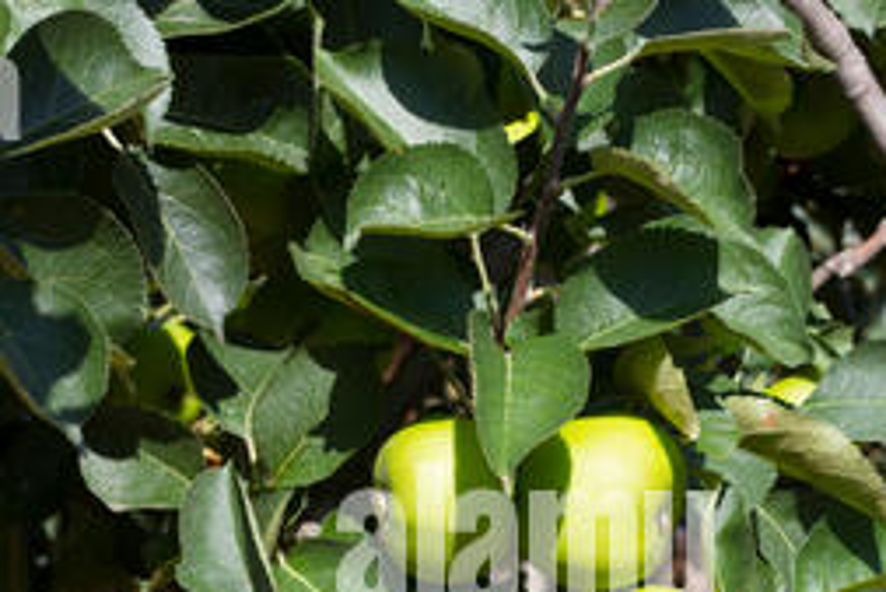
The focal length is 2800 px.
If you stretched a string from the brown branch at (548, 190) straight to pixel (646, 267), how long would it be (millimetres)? 46 mm
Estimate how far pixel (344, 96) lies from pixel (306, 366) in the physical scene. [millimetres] 107 mm
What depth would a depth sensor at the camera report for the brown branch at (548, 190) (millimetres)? 1031 mm
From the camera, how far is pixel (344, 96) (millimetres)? 1014 mm
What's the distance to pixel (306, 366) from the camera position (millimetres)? 1062 mm
